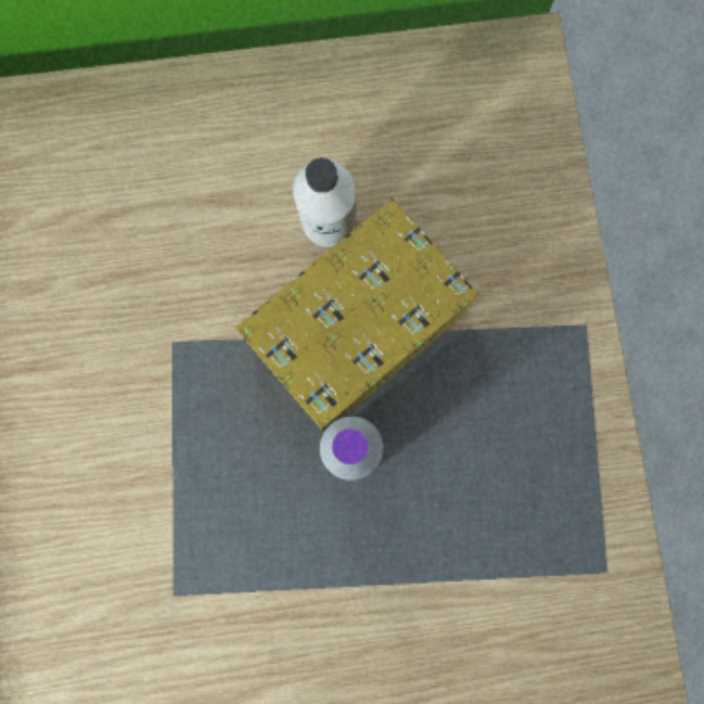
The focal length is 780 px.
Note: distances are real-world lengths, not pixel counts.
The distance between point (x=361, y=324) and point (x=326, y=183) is 14 centimetres.
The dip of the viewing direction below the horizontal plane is 81 deg.
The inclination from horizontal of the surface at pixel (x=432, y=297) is 0 deg.
